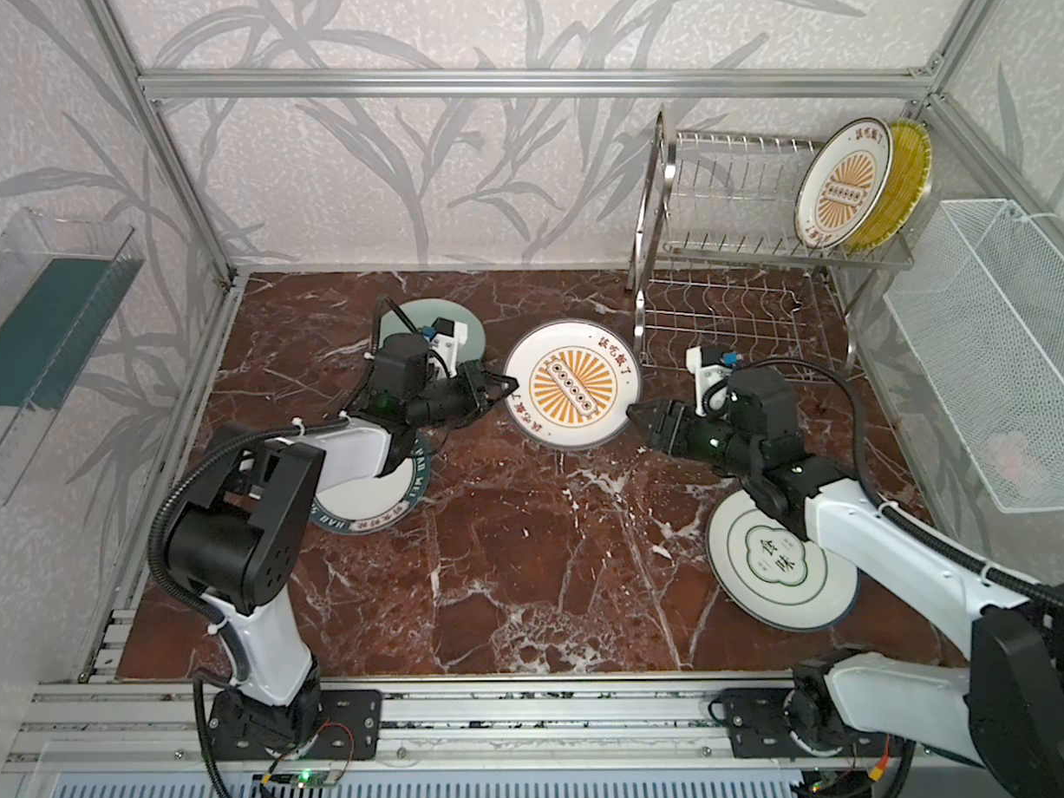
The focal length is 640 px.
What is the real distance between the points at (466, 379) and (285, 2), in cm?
58.7
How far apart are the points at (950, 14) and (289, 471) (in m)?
1.056
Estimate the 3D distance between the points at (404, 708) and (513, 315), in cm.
64.2
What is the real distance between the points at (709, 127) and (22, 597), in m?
1.163
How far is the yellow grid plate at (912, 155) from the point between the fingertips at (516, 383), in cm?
59.1
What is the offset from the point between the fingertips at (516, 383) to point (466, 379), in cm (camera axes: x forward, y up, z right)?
-8.7, 1.4, -6.6
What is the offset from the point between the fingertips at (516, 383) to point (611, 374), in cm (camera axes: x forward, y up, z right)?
0.0, 1.4, 13.7
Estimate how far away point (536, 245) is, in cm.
125.1
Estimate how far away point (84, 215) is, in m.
0.884
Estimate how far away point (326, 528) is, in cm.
89.7
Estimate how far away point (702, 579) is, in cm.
86.3
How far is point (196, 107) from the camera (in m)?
1.013
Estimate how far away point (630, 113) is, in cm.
103.8
